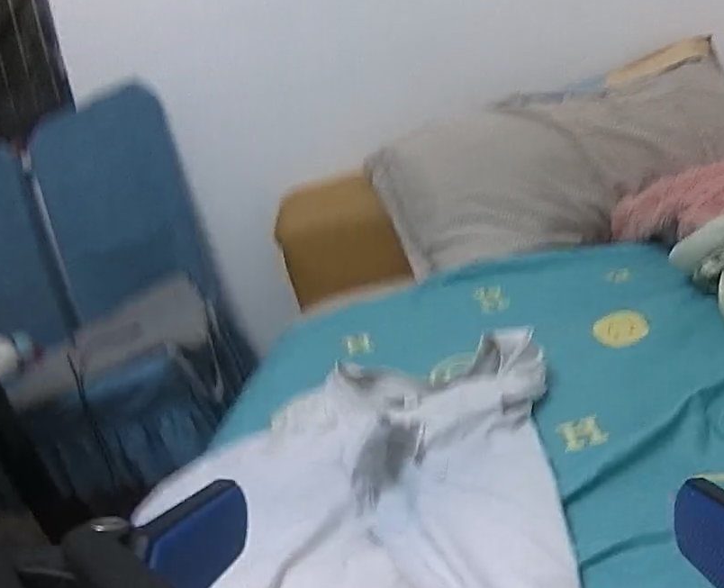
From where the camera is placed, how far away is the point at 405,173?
1.15 meters

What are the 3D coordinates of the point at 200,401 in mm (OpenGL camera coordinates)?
(-295, -189, -1177)

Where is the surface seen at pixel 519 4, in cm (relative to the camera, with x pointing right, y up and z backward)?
(28.1, 55.4, -116.2)

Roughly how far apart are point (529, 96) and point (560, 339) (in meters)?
0.54

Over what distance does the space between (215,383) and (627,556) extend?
3.023 feet

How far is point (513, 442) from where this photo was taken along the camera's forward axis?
0.56 meters

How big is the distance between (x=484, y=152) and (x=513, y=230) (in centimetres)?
14.7

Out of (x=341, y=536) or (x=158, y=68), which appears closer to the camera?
(x=341, y=536)

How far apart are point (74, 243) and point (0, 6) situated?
695mm

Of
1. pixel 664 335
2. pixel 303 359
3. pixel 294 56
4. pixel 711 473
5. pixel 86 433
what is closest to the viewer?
pixel 711 473

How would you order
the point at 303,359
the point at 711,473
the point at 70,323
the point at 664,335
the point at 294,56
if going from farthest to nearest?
the point at 70,323 → the point at 294,56 → the point at 303,359 → the point at 664,335 → the point at 711,473

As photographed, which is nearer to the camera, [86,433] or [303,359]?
[303,359]

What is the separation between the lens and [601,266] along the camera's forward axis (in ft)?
3.09

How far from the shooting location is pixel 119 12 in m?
1.31

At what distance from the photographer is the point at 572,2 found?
1140mm

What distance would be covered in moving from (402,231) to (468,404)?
0.58 metres

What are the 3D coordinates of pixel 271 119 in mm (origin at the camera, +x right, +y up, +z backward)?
(-190, 355, -1332)

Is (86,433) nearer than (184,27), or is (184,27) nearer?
(86,433)

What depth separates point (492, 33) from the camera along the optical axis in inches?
46.83

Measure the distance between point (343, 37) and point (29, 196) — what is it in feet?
2.73

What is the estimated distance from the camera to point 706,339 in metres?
0.67

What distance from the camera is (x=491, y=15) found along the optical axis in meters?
1.18

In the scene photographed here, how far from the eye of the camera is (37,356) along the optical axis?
1.43 meters
